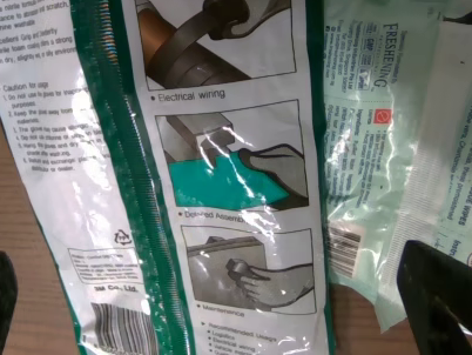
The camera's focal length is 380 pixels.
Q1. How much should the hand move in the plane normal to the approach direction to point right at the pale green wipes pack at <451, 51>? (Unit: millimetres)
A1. right by 72 and up by 50

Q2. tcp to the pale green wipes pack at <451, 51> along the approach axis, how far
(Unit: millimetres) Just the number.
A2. 37

